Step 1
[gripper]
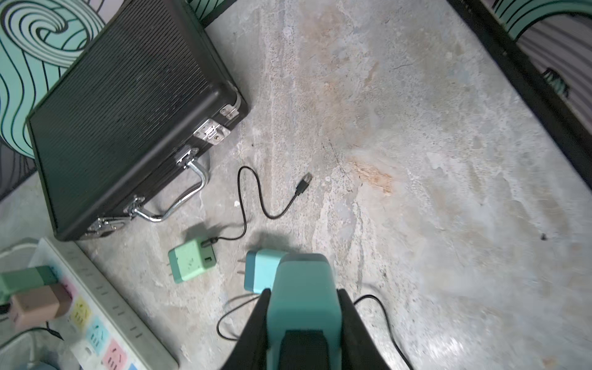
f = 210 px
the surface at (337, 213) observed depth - 9.4 inches
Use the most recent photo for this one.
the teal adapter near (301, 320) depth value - 2.7 inches
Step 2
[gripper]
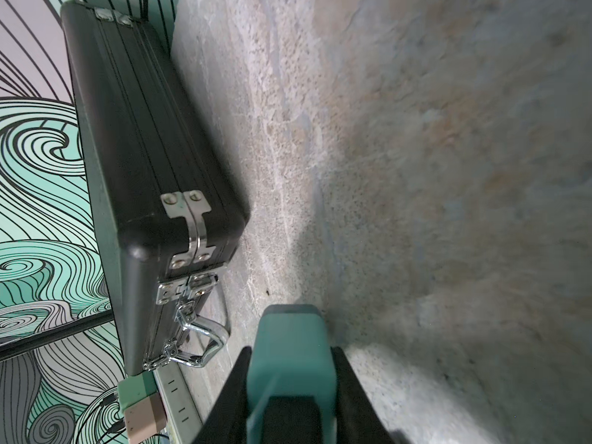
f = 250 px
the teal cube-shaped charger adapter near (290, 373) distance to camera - 2.6 inches
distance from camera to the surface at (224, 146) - 6.2 inches
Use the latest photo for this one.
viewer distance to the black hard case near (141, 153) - 5.0 inches
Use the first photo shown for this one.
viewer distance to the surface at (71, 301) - 11.4 inches
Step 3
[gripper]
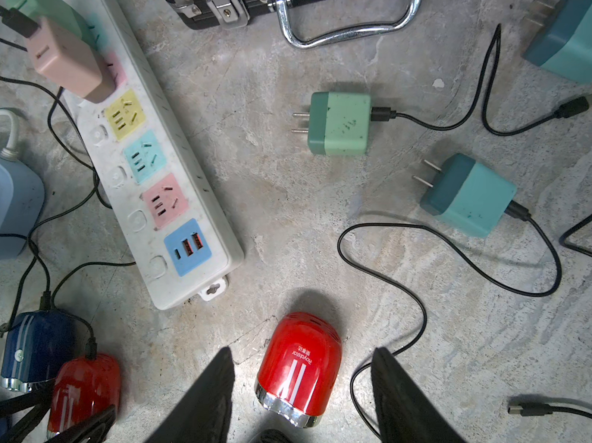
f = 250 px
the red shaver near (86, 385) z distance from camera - 8.9 inches
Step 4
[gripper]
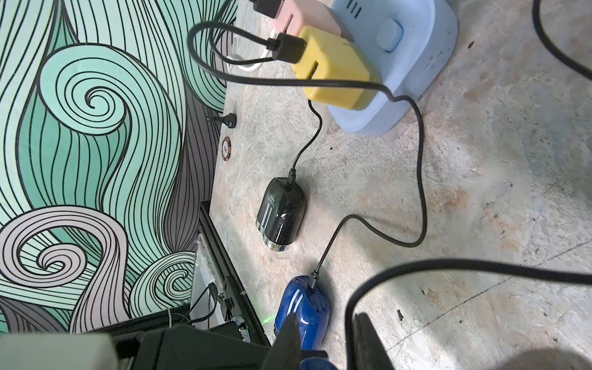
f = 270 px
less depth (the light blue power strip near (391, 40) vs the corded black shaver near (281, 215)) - the light blue power strip
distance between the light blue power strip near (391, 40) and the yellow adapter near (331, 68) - 1.7 inches
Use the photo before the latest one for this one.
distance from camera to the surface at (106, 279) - 10.0 inches
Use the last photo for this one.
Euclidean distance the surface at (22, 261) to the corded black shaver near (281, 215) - 20.3 inches
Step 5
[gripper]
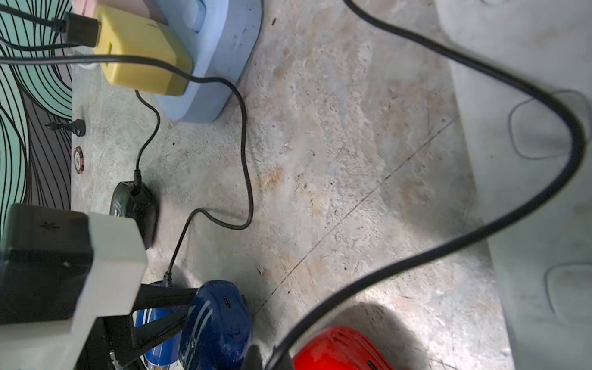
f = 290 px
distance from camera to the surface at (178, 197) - 9.6 inches
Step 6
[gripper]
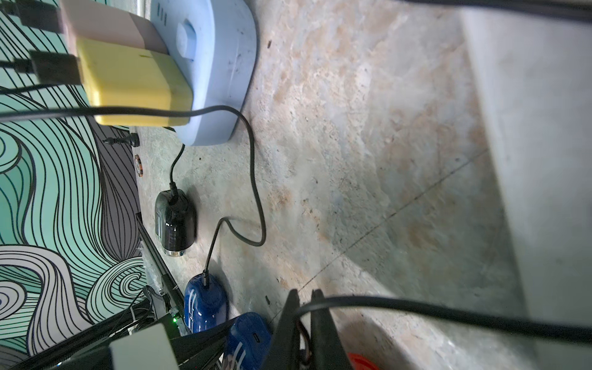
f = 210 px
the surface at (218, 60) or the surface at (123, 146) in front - the surface at (218, 60)
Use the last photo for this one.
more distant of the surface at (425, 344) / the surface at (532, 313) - the surface at (425, 344)
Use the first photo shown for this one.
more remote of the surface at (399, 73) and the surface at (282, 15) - the surface at (282, 15)
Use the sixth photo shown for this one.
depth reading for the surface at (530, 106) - 2.1 inches
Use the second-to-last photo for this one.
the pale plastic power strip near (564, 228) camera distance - 3.3 inches
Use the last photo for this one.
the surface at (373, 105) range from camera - 3.3 inches
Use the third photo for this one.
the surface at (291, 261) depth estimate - 8.7 inches
